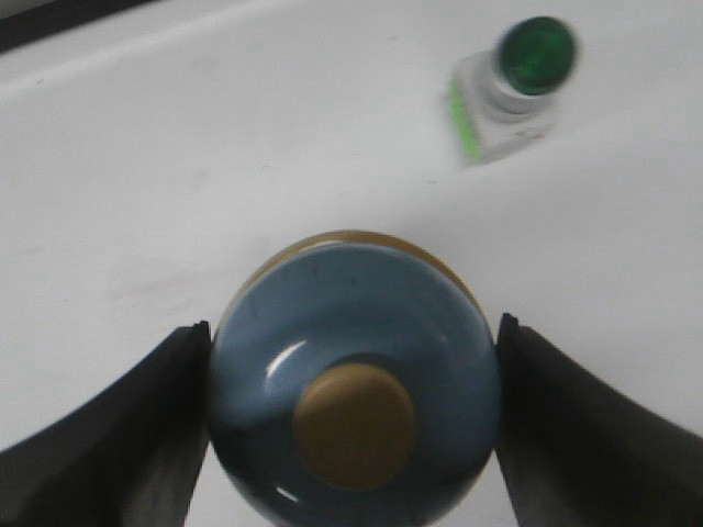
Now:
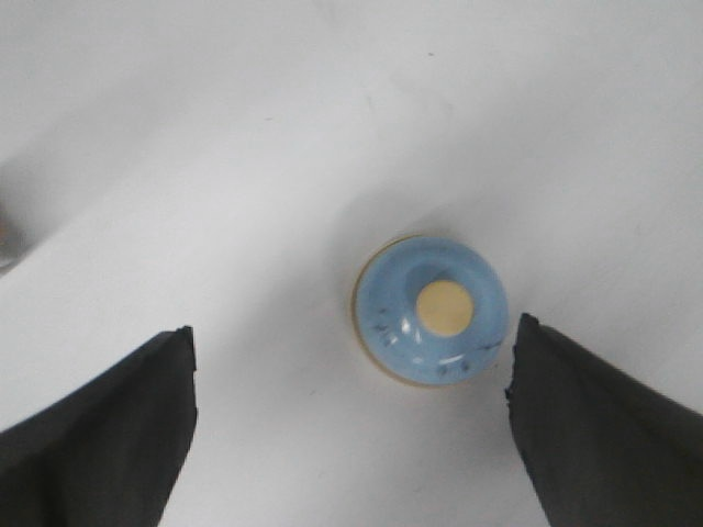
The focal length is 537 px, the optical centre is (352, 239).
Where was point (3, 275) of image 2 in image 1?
[491, 159]
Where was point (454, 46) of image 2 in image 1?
out of view
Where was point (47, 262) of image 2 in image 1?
[527, 162]
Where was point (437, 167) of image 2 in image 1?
out of view
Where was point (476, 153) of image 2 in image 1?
out of view
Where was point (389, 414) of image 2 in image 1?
out of view
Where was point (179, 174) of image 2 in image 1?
[669, 123]
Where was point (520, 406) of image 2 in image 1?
on the gripper
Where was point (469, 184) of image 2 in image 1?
out of view
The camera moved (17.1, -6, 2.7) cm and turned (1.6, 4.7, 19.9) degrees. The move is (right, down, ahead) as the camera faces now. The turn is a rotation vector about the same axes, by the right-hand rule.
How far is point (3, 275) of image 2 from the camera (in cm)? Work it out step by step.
Match in image 1: (491, 159)
Lens distortion: small
Corrected for the turn = (491, 159) rotated by (-1.6, -4.7, -19.9) degrees = (413, 141)
Disparity in x = 413 - 3 = 410 px
Pixels from centre = 413 - 352 = 61 px
Depth = (focal length * move right - pixels from centre * move ahead) / disparity = (537 * 17.1 - 61 * 2.7) / 410 = (9182.7 - 164.7) / 410 = 9018 / 410 = 22.0 cm
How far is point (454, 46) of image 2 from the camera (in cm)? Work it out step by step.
Match in image 1: out of view, so can't triangulate
Depth ~ 23.7 cm
